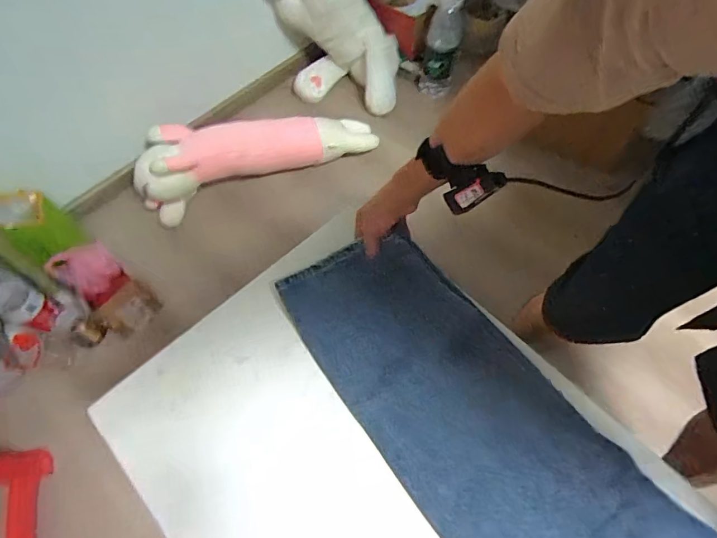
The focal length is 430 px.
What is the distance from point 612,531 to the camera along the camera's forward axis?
18.34 inches

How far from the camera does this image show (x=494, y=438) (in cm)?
52.0

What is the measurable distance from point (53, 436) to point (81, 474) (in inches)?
3.96

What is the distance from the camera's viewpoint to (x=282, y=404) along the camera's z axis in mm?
596

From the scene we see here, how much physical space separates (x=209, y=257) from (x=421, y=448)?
0.765 metres

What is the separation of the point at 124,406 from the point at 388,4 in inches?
55.47

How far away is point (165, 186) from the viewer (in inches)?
44.41

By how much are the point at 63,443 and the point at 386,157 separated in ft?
3.668

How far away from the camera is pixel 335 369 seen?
23.38 inches

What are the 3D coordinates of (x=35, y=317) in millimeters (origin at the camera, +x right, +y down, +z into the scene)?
(-710, 107, 947)

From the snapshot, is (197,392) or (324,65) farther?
(324,65)

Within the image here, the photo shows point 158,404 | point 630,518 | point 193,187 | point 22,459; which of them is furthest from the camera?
point 193,187

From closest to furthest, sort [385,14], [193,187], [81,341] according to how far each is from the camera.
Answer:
[81,341] → [193,187] → [385,14]

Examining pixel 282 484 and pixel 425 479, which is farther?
pixel 282 484

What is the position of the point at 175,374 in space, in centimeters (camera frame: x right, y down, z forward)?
(-24.4, 14.0, 57.2)

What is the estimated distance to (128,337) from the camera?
1.058 m

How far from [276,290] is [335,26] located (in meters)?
1.063

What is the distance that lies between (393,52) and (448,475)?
1385mm

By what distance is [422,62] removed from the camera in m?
1.537

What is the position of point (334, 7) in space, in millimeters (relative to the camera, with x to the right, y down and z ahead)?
(-70, -754, 1243)

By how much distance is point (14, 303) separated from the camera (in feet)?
2.994

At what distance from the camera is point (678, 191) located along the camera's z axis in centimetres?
52.7

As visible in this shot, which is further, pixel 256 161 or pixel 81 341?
pixel 256 161
